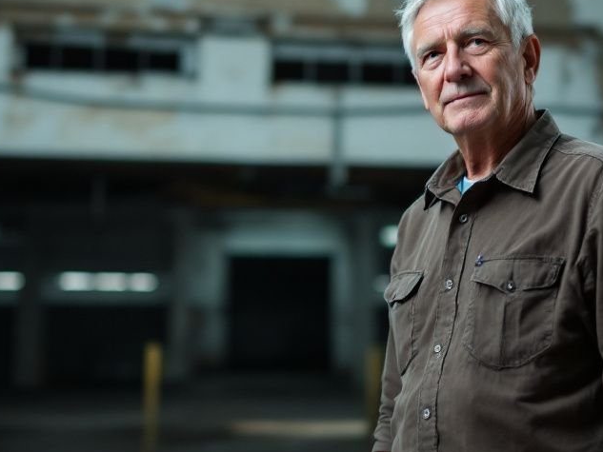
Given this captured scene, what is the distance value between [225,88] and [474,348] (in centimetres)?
718

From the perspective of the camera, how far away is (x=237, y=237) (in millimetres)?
18906

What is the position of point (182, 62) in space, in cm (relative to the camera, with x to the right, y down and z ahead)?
(-126, -174, 866)

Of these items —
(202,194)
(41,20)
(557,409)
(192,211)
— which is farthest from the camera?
(192,211)

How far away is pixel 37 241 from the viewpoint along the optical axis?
1707 cm

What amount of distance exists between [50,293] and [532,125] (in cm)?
1641

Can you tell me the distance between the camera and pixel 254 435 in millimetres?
10152

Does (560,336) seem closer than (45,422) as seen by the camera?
Yes

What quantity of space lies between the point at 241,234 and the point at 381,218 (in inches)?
127

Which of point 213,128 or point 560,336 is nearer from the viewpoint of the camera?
point 560,336

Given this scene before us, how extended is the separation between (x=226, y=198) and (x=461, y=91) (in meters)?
12.6

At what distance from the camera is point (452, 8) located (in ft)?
5.84

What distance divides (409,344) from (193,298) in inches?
657

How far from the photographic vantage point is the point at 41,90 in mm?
8248

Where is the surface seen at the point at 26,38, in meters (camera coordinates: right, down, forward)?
(-2.87, -1.95, 8.44)

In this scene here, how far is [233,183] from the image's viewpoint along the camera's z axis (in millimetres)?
11205

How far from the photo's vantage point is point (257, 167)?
877cm

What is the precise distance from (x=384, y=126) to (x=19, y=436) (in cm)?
552

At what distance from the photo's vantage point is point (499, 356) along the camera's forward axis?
1.57 m

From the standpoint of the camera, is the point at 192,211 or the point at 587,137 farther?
the point at 192,211

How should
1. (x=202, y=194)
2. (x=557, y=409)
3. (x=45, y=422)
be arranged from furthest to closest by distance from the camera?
(x=202, y=194)
(x=45, y=422)
(x=557, y=409)

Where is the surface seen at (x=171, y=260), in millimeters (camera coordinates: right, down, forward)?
(-2766, 722, 17627)

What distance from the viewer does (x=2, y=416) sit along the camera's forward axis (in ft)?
37.9
